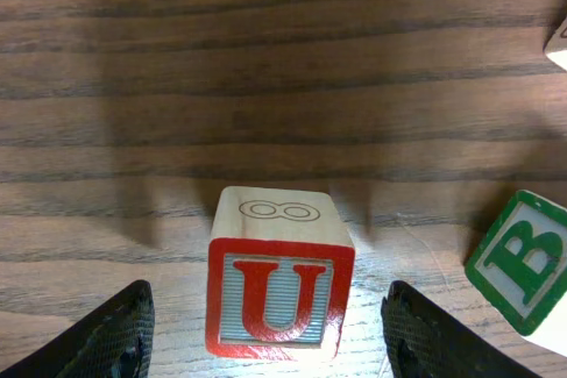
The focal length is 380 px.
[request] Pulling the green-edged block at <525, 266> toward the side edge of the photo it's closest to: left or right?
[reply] right
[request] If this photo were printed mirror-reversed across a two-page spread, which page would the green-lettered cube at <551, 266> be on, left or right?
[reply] left
